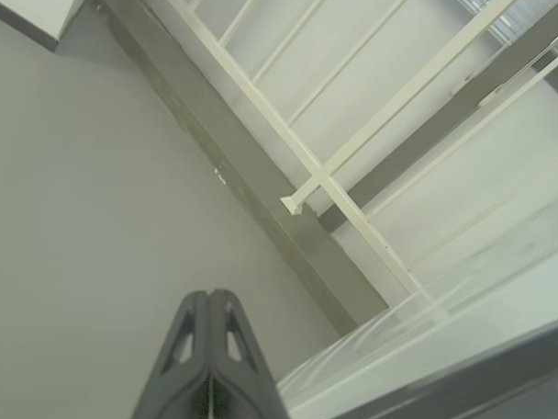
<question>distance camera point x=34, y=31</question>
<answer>about 1.13 meters</answer>
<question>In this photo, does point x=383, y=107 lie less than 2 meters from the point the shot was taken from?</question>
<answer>yes</answer>
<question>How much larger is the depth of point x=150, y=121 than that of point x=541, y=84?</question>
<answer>about 0.21 meters</answer>
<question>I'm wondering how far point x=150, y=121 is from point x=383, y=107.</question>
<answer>about 0.66 meters</answer>
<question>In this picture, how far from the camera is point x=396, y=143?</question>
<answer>about 1.29 meters</answer>
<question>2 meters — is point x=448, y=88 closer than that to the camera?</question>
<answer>yes</answer>
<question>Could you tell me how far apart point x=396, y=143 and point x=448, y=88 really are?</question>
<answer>about 0.18 meters</answer>
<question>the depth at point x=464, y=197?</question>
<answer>about 1.25 meters</answer>
